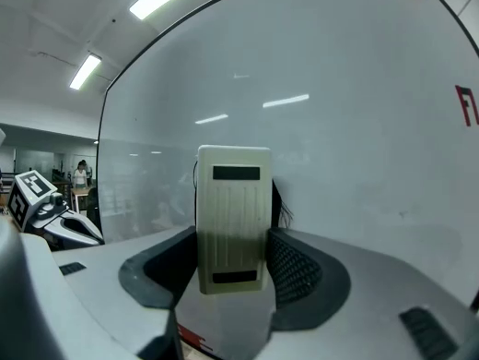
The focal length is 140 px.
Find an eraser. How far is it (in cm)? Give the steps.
Pixel: (233, 198)
Edge pixels: (195, 220), (271, 220)
Apparent size = 271 − 195 = 76 px
Physical size ≈ 5.3 cm
Distance = focal length × physical size / apparent size = 140 × 5.3 / 76 = 9.8 cm
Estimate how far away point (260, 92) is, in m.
0.170
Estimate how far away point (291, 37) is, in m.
0.152
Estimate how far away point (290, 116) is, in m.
0.152
